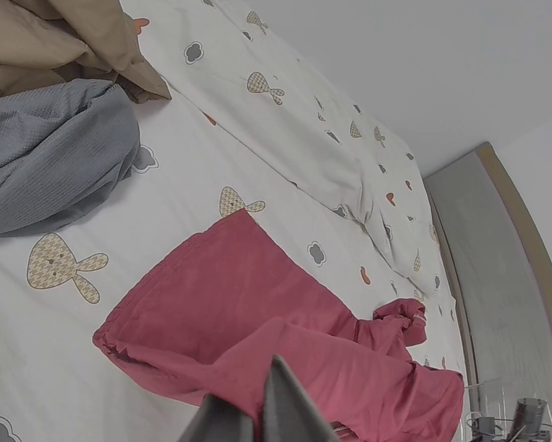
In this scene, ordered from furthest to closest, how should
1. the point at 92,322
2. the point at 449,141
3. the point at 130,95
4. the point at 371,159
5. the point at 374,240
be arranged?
the point at 449,141, the point at 371,159, the point at 374,240, the point at 130,95, the point at 92,322

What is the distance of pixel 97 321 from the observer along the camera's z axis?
207 mm

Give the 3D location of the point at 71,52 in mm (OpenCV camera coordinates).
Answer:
(-193, -162, 176)

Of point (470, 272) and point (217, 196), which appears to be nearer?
point (217, 196)

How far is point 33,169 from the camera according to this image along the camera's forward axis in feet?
0.50

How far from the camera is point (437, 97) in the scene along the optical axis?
0.91m

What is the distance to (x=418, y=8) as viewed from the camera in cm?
63.9

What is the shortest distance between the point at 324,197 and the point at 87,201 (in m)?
0.44

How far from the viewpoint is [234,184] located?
41.4 cm

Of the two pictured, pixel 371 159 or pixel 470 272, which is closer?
pixel 371 159

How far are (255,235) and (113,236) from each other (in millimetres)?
195

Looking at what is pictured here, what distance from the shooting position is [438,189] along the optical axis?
1245 millimetres

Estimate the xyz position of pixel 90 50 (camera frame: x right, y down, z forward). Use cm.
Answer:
(-18.5, -17.4, 19.4)

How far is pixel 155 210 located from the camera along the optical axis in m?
0.30

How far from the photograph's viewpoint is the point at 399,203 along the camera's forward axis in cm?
76.3

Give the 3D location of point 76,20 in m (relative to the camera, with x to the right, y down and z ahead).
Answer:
(-0.191, -0.197, 0.169)

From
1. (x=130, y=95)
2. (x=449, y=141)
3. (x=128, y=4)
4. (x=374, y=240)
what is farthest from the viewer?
(x=449, y=141)

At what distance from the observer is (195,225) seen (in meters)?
0.33

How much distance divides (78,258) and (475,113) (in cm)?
141.5

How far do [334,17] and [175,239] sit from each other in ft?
2.73

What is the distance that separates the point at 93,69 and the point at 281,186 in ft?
1.18

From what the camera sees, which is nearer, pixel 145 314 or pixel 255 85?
pixel 145 314

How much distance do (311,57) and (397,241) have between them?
656mm
